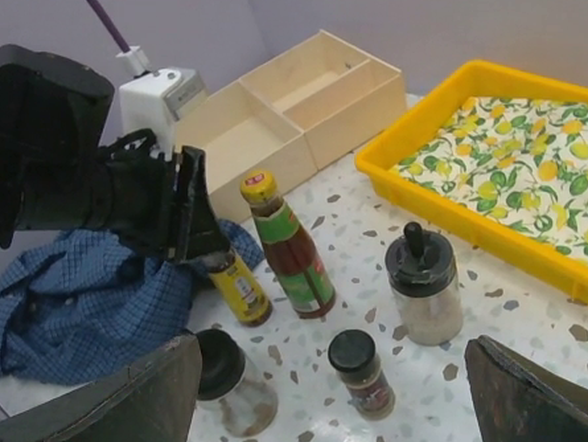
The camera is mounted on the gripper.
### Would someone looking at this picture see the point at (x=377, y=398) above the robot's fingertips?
No

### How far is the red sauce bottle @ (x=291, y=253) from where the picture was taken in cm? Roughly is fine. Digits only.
51

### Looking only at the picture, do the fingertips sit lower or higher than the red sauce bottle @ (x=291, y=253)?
Lower

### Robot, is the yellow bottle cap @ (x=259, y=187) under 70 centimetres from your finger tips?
Yes

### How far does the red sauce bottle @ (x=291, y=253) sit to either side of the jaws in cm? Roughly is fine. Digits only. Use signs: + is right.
-4

